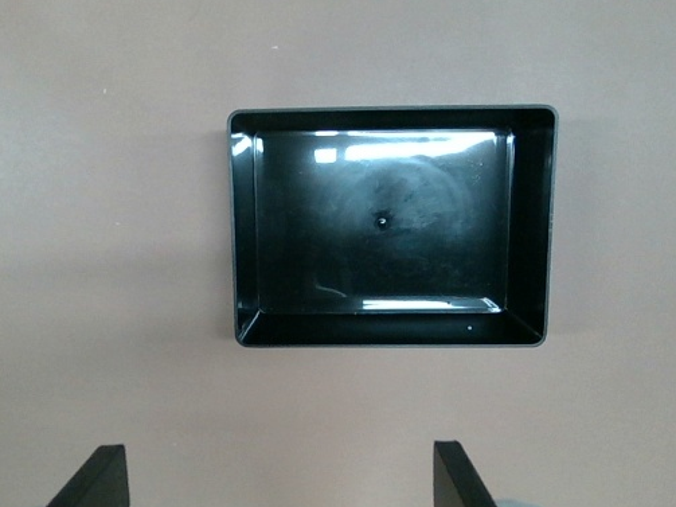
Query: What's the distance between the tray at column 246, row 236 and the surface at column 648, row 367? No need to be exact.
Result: My estimate is 512 mm.
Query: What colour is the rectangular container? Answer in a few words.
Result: Shiny black
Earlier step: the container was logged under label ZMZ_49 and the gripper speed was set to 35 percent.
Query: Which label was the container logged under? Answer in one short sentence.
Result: The container was logged under label ZMZ_49.
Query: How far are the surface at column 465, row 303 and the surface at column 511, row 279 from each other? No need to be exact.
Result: I get 60 mm.
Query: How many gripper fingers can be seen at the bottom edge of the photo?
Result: Two fingers
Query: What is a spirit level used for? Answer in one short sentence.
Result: A spirit level is used to check whether a surface is perfectly horizontal or vertical.
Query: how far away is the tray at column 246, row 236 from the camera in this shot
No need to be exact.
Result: Close to 602 mm.
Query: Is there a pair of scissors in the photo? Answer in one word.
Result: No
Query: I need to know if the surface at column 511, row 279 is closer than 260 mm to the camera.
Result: Nope.
